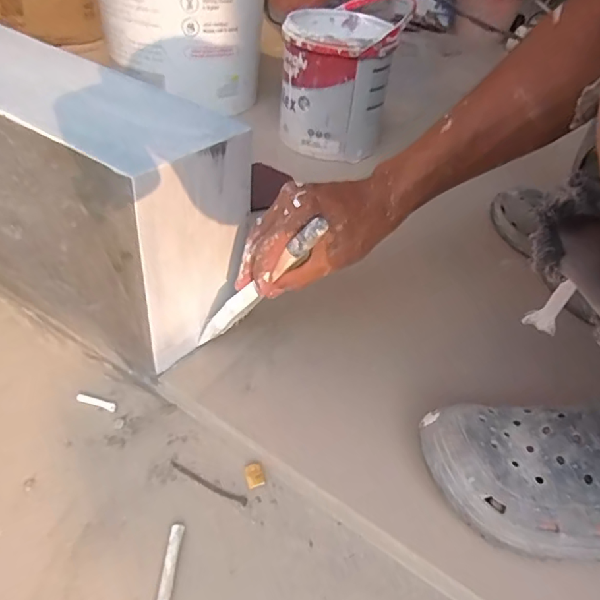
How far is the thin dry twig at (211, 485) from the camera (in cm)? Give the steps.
Edge pixels: (170, 464), (247, 503)
True size across the view: about 7.2 cm
Size in pixels = sqrt((247 - 170)^2 + (503 - 464)^2) = 86 px
Focal length: about 520 px
Distance from the camera = focal length * true size / size in pixels = 520 * 7.2 / 86 = 43.5 cm
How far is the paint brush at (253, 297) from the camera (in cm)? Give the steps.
Edge pixels: (198, 345), (326, 222)
True size across the view: about 15.3 cm
Size in pixels = sqrt((326 - 198)^2 + (345 - 222)^2) = 178 px
Distance from the camera = focal length * true size / size in pixels = 520 * 15.3 / 178 = 44.7 cm
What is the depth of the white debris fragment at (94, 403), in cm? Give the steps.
Edge pixels: (76, 395), (116, 408)
True size across the view: about 3.9 cm
Size in pixels = sqrt((116 - 76)^2 + (408 - 395)^2) = 42 px
Distance from the camera = focal length * true size / size in pixels = 520 * 3.9 / 42 = 48.3 cm
